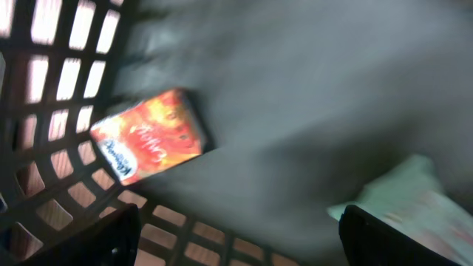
[INFO] lateral move to align with the snack bag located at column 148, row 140 (mm): left: 66
[INFO] the snack bag along-axis offset from the gripper tips (mm): 89
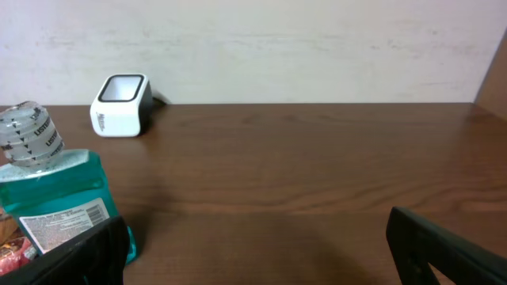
[INFO] lateral move to align with the teal mouthwash bottle (mm): left: 143
[INFO] the teal mouthwash bottle along-axis offset from the gripper tips (mm): 80
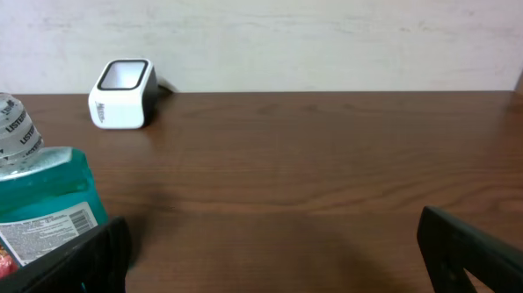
[INFO] lateral move to align with the teal mouthwash bottle (mm): left: 147
[INFO] the teal mouthwash bottle along-axis offset from the gripper tips (mm): 77
